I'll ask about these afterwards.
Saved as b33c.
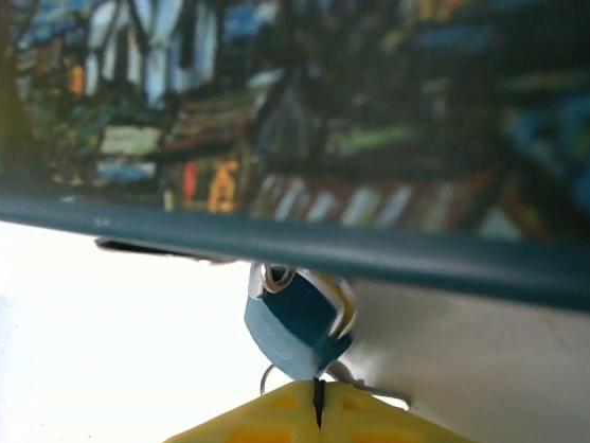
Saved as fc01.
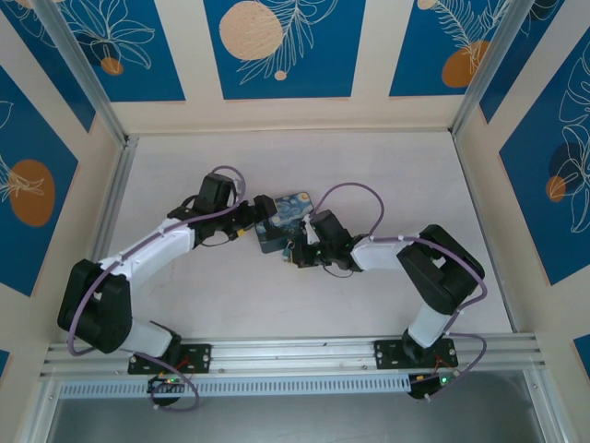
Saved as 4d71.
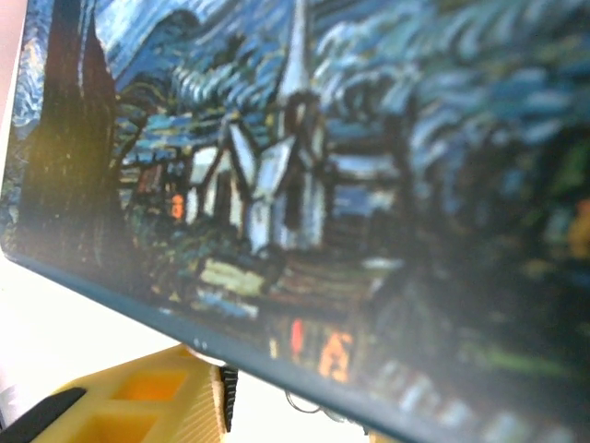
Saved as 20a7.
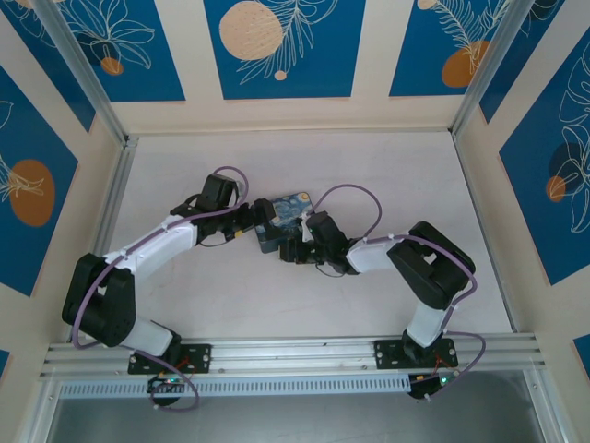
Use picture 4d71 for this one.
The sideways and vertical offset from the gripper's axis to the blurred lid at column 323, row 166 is 0.1 centimetres to the right and 6.3 centimetres up.
